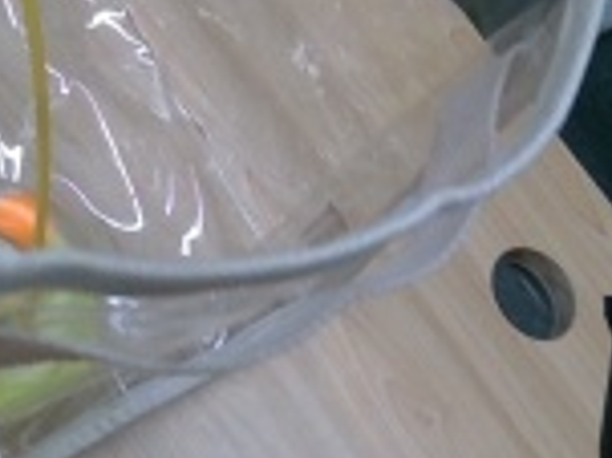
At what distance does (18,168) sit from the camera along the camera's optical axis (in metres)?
0.360

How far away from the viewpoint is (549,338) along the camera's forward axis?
44.4 cm

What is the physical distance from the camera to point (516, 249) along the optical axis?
18.06 inches

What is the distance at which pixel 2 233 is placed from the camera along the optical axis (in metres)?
0.340

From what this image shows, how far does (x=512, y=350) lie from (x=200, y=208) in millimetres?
165

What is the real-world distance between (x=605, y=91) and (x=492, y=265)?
1247mm

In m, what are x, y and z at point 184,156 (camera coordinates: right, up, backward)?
(-0.055, 0.033, -0.397)

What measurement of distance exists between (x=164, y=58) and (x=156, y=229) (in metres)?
0.089

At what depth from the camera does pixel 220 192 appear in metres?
0.397

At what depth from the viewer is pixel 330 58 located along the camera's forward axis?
0.458m

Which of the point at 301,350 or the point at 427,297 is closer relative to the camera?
the point at 301,350

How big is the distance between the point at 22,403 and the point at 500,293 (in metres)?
0.239

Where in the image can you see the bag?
(220, 261)

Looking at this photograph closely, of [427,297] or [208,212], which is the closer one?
[208,212]

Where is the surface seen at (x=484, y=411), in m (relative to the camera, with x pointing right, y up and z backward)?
(0.081, -0.084, -0.408)

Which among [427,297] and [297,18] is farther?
[297,18]

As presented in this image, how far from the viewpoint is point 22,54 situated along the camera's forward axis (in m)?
0.384

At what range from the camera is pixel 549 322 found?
1.473 ft
